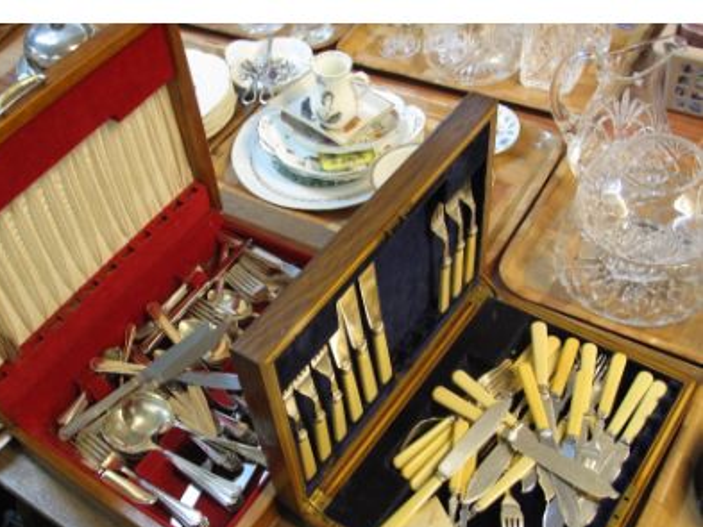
Input: the depth at the open box lid located at [398, 295]? Roughly is fine.
Output: 1.3 m
Input: the depth at the pile of cutlery located at [525, 447]? Roughly is fine.
Output: 1.2 m
Input: the depth at the surface at [390, 463]? Roughly is fine.
Output: 1.3 m
Input: the depth at the surface at [487, 50]? Roughly is fine.
Output: 1.8 m
Input: the depth at the table knife located at [530, 445]? Roughly is fine.
Output: 1.2 m
Input: the depth at the ceramic dish located at [312, 150]? Roughly is fine.
Output: 1.6 m
Input: What depth does the camera see the wooden cutlery canteen box located at [394, 411] at? Roughly is fine.
Output: 1.3 m
